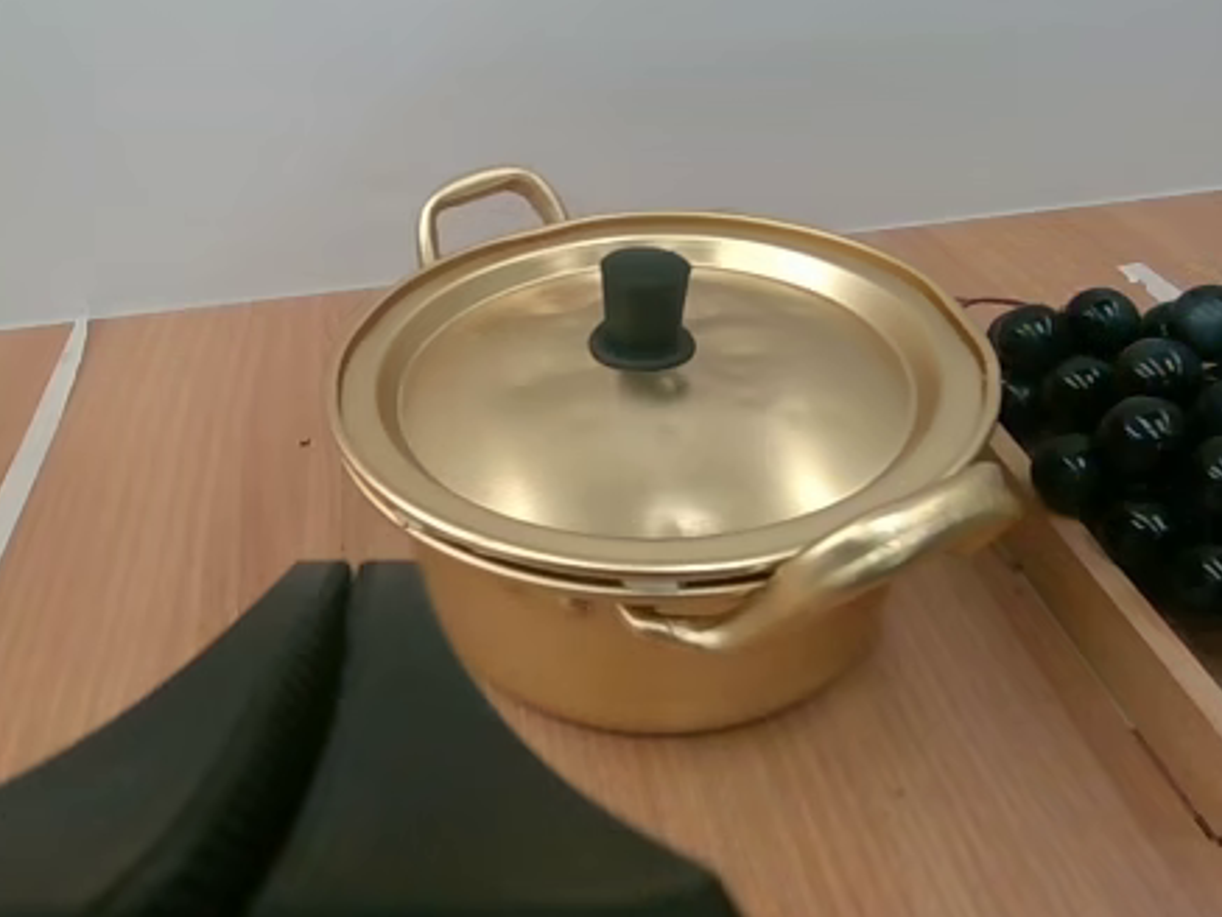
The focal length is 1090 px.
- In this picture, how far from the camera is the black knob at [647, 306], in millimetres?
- 271mm
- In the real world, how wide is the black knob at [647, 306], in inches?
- 0.8in
